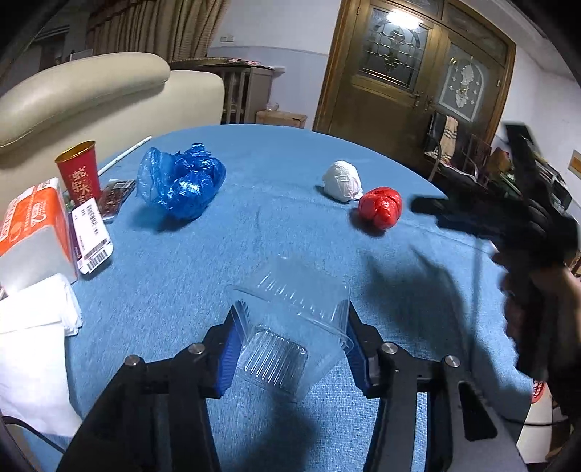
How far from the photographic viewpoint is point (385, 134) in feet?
7.00

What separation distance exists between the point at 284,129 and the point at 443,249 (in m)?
0.52

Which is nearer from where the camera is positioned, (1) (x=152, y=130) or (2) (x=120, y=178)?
(2) (x=120, y=178)

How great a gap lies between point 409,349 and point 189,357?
0.551ft

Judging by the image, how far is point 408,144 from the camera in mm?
2125

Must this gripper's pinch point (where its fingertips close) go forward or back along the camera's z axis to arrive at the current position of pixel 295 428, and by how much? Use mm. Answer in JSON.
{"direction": "back", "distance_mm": 27}

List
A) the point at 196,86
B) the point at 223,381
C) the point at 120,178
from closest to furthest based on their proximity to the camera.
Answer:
the point at 223,381, the point at 120,178, the point at 196,86

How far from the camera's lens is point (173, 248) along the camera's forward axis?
0.632ft

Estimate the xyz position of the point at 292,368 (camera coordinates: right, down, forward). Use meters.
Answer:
(0.002, 0.080, 0.134)

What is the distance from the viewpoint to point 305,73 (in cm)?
182.0

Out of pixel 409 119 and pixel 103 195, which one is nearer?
pixel 103 195

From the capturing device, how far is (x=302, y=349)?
14.5cm

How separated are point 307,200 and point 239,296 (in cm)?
20.6

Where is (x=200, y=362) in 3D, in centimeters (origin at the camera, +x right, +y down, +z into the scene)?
(-3.2, 4.1, 6.8)

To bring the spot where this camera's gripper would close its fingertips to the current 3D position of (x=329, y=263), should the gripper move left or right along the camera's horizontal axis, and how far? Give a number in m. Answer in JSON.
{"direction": "right", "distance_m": 0.039}

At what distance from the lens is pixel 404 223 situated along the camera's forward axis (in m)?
0.30

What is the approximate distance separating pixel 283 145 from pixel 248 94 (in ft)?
5.15

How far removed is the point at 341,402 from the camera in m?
0.12

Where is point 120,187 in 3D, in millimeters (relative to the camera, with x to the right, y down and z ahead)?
(-236, -86, 236)

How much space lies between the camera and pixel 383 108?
76.42 inches

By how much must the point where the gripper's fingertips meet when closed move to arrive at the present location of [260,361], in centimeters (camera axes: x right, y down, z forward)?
(-1.9, 4.1, 0.4)

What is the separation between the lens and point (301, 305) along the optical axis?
0.10 meters

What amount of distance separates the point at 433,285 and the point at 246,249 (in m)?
0.21

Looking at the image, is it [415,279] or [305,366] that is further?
[415,279]

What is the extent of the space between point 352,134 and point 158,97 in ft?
7.58

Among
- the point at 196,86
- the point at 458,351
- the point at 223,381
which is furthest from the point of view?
the point at 196,86

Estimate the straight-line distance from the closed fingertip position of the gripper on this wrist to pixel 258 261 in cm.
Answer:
7.8
